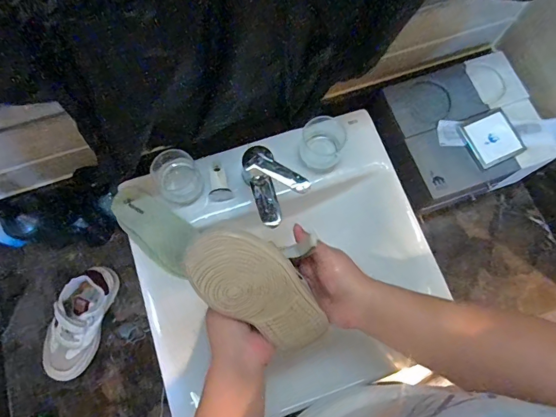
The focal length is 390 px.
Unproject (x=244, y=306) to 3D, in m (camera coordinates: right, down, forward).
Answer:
(-0.035, 0.103, 0.402)

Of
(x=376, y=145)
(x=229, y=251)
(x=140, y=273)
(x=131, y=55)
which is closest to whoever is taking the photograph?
(x=229, y=251)

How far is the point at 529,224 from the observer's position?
2.681 feet

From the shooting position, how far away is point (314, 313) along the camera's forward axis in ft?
1.41

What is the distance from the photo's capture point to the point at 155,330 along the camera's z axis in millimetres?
607

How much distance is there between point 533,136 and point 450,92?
16.9 cm

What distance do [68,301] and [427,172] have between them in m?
0.68

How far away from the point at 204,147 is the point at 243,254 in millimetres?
315

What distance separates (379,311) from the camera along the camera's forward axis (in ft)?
1.39

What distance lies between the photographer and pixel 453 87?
725mm

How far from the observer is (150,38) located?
1.841 ft

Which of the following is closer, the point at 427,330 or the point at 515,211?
the point at 427,330

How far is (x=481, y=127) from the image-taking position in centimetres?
69.3

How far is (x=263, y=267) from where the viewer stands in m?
0.39

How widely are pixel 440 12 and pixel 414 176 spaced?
274 mm

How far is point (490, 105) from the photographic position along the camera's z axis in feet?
2.35

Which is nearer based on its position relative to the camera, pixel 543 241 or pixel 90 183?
pixel 90 183

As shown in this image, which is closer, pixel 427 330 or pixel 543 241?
pixel 427 330

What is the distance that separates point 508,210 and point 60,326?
917mm

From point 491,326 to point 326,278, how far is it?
0.17m

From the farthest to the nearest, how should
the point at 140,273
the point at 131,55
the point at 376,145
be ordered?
the point at 376,145
the point at 140,273
the point at 131,55

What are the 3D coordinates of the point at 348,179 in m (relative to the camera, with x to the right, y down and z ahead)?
(0.125, -0.051, 0.683)

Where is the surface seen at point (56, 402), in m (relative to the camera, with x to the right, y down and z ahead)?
(-0.400, 0.349, 0.694)
